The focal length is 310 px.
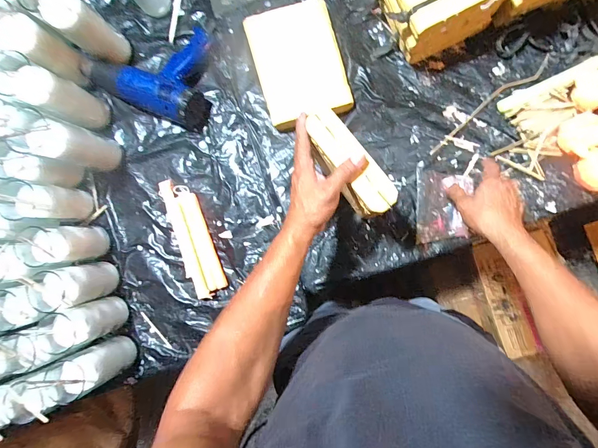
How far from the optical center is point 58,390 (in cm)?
51.9

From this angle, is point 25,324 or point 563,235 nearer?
point 25,324

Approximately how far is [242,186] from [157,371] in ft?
1.274

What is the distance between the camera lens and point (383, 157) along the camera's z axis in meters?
0.592

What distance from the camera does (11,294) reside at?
556mm

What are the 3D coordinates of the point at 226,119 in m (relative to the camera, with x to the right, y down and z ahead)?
(-0.145, -0.211, 0.624)

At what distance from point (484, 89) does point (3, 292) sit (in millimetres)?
927

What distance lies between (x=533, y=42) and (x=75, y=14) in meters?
0.815

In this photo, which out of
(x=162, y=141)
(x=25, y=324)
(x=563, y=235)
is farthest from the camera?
(x=563, y=235)

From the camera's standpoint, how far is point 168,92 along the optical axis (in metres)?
0.573

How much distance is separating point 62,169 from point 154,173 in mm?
162

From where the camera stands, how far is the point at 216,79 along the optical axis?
2.053ft

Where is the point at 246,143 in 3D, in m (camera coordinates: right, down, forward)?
(-0.104, -0.161, 0.619)

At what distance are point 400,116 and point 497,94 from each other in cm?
18.7

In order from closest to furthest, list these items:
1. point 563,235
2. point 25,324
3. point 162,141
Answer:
point 25,324 → point 162,141 → point 563,235

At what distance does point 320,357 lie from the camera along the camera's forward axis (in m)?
0.311

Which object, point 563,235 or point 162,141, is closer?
point 162,141

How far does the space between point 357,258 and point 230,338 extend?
31.3 centimetres

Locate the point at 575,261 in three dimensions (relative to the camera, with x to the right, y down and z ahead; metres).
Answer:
(1.090, 0.147, 1.164)

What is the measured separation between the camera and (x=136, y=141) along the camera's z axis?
2.141 feet

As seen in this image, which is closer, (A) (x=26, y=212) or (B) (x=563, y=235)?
(A) (x=26, y=212)

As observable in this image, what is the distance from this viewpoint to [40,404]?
0.517 metres

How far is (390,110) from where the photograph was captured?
1.913 ft
